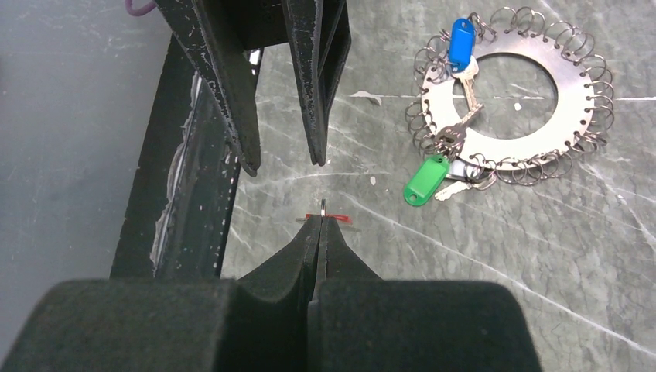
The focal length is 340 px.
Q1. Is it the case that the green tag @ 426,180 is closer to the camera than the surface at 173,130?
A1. yes

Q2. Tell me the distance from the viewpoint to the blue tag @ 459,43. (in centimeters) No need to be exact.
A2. Depth: 30 centimeters.

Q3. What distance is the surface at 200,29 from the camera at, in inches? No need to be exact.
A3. It's roughly 5 inches from the lens.

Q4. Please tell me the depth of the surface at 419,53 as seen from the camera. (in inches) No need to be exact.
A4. Looks like 13 inches.

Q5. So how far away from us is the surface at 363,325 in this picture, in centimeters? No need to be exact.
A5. Around 3 centimeters.

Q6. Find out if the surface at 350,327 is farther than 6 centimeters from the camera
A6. no

